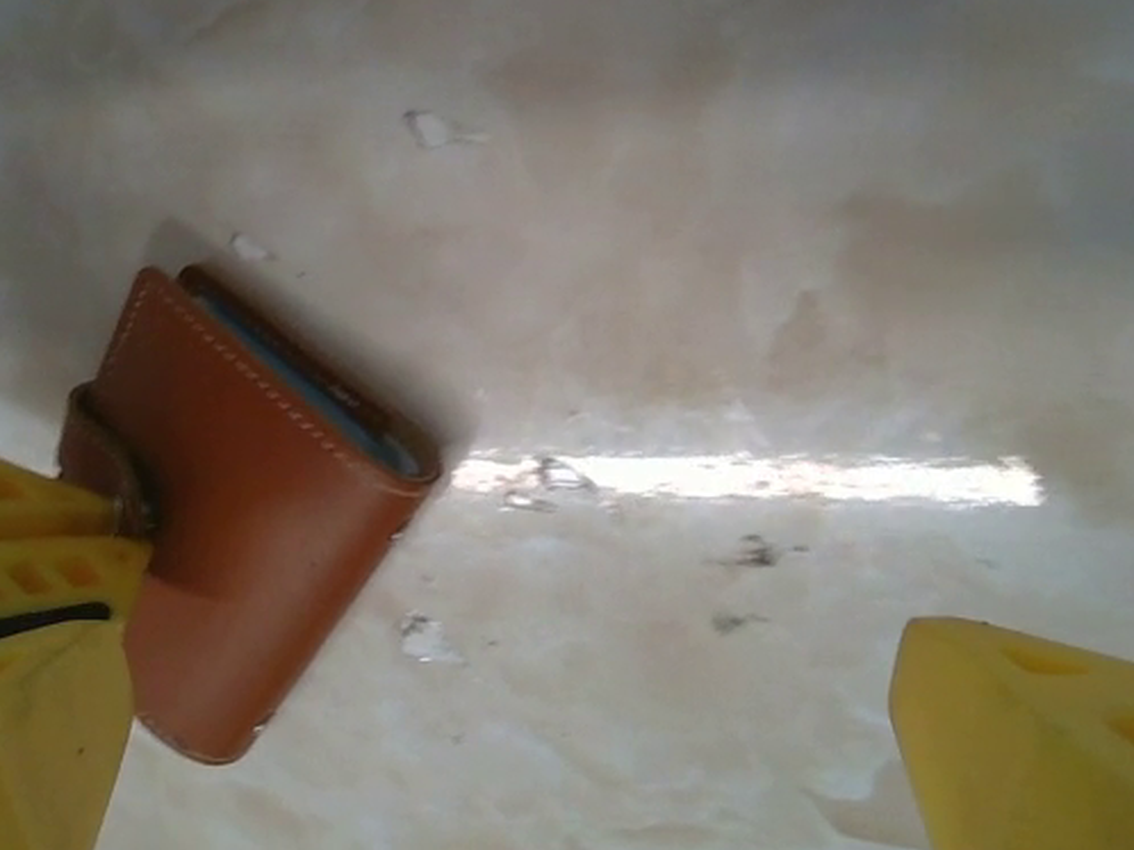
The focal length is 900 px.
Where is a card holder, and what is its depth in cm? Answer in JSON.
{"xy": [269, 475], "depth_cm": 18.1}
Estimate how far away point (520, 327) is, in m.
0.175
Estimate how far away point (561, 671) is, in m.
0.195
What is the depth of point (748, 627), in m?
0.176
